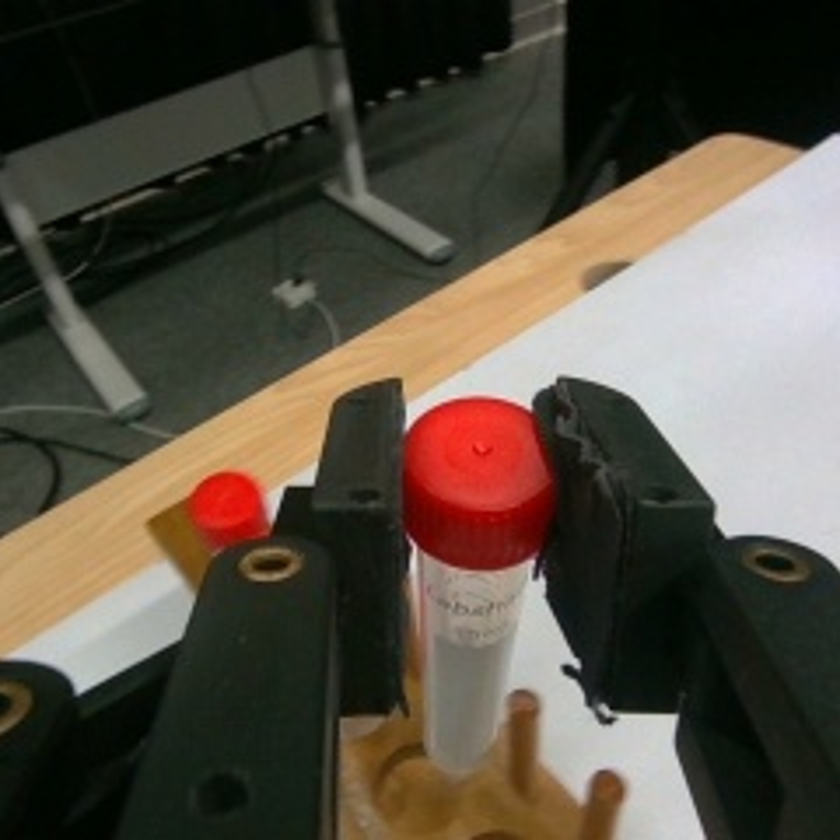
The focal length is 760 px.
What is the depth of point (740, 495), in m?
0.356
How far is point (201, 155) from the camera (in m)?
1.669
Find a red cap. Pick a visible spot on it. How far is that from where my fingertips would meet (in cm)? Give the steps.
Where the fingertips would meet: pixel (470, 471), depth ≈ 11.4 cm
Red cap: pixel (481, 484), depth ≈ 8.5 cm
Ahead = object depth - fingertip depth = 8.5 - 11.4 = -2.9 cm
Right of the fingertips ≈ -0.1 cm
Down from the fingertips ≈ 0.0 cm
Distance = sqrt(ahead^2 + right^2 + down^2) = sqrt((-2.9)^2 + (-0.1)^2 + 0.0^2) = 2.9 cm
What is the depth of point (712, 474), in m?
0.367
